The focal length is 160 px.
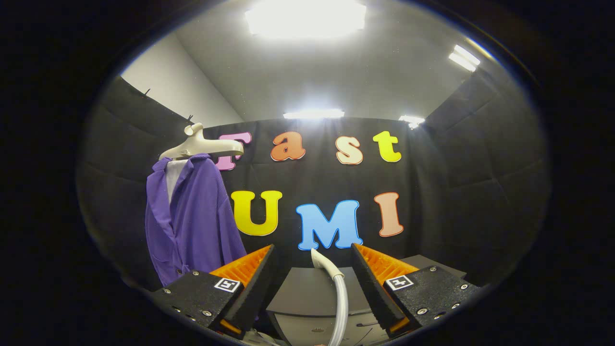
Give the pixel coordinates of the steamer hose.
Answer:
(340, 298)

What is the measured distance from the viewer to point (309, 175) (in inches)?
36.53

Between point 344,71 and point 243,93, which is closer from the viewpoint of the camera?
point 344,71

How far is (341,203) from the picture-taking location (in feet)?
2.799

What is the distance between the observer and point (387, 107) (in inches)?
98.76

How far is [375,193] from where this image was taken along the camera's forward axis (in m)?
0.864

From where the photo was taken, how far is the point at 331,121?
1092 millimetres

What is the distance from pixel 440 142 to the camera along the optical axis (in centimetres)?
67.7

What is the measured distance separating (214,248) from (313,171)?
0.736 meters

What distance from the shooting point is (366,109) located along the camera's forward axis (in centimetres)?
269.0

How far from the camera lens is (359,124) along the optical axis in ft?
3.509

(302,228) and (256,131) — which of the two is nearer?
(302,228)

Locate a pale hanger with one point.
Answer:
(199, 144)

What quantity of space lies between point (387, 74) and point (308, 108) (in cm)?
169.4

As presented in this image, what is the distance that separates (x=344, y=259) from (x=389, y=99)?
9.496ft

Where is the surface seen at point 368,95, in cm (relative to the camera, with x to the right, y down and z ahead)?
(98.4, -167.6, 225.8)

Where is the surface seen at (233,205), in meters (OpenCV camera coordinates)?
(-0.476, 0.184, 0.855)

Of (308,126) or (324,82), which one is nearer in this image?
(308,126)

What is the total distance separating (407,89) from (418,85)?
0.235 metres
